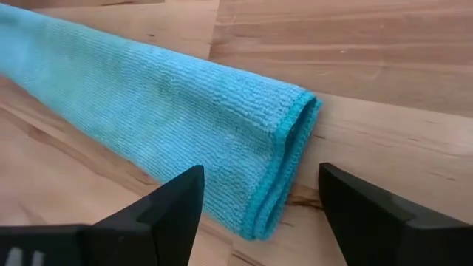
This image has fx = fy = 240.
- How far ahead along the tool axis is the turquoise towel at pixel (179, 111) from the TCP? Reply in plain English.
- To be level with the turquoise towel at pixel (179, 111), the gripper must still advance 1.5 inches.
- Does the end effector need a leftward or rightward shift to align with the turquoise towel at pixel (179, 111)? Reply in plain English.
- Aligning the TCP with the turquoise towel at pixel (179, 111) requires a shift to the left.
